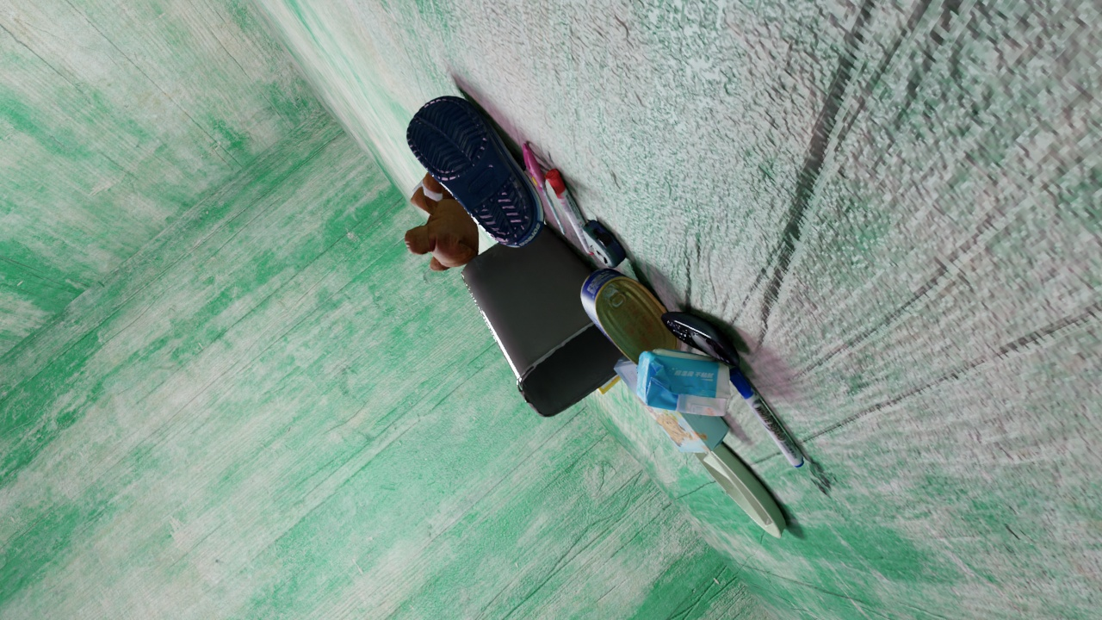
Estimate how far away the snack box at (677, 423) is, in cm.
113.6
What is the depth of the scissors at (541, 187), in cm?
91.8
